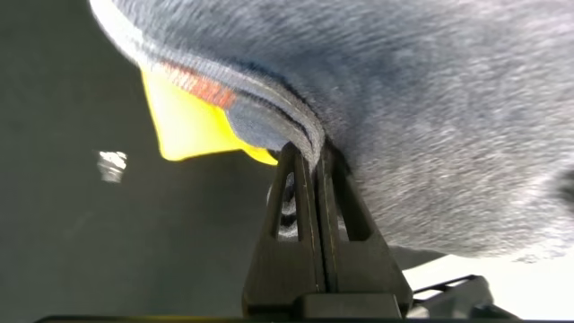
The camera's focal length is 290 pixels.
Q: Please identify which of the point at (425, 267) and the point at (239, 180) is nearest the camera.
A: the point at (239, 180)
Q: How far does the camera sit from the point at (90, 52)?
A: around 0.223 m
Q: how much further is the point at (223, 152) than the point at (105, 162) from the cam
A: around 0.048 m
